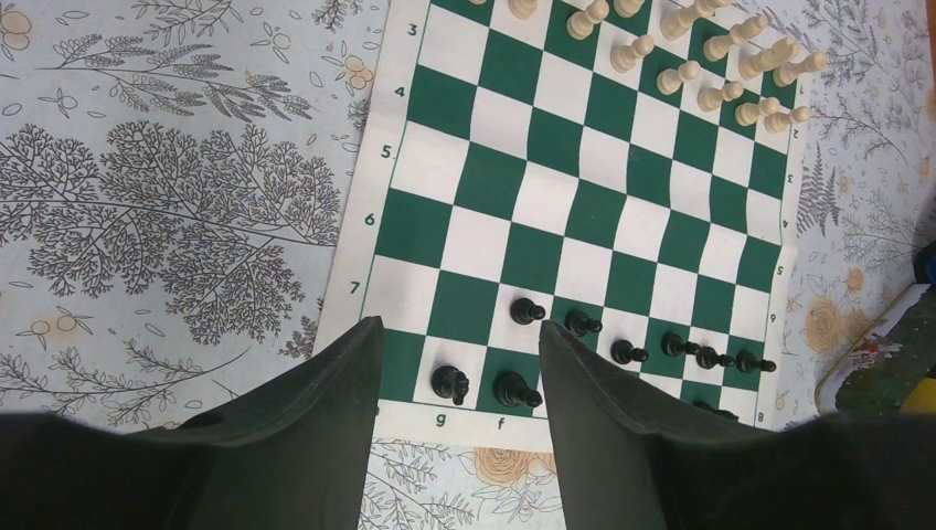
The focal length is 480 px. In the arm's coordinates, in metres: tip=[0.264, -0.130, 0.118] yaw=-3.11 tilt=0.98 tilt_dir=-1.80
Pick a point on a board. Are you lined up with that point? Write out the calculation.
Board: at (554, 187)
Spot straight below the gripper: (390, 316)
Error right in the picture: about 0.099 m
Error up in the picture: about 0.077 m
Picture right, in the arm's axes = (cos(yaw), sin(yaw)) = (cos(-3.11), sin(-3.11)) = (-1.000, -0.032)
Picture up, in the arm's axes = (-sin(yaw), cos(yaw)) = (0.032, -1.000)
Move = error right * picture right + error up * picture up = 0.099 * (-1.000, -0.032) + 0.077 * (0.032, -1.000) = (-0.097, -0.080) m
New position = tip + move = (0.264, -0.130) + (-0.097, -0.080) = (0.167, -0.210) m
Distance to move = sqrt((-0.097)^2 + (-0.080)^2) = 0.126 m
Lined up (within 0.02 m)? 0.126 >= 0.02, so no
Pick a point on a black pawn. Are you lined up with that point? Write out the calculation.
Black pawn: at (528, 311)
Spot straight below the gripper: (390, 316)
Error right in the picture: about 0.074 m
Error up in the picture: about 0.002 m
Picture right, in the arm's axes = (cos(yaw), sin(yaw)) = (cos(-3.11), sin(-3.11)) = (-1.000, -0.032)
Picture up, in the arm's axes = (-sin(yaw), cos(yaw)) = (0.032, -1.000)
Move = error right * picture right + error up * picture up = 0.074 * (-1.000, -0.032) + 0.002 * (0.032, -1.000) = (-0.074, -0.004) m
New position = tip + move = (0.264, -0.130) + (-0.074, -0.004) = (0.190, -0.134) m
Distance to move = sqrt((-0.074)^2 + (-0.004)^2) = 0.074 m
Lined up (within 0.02 m)? 0.074 >= 0.02, so no
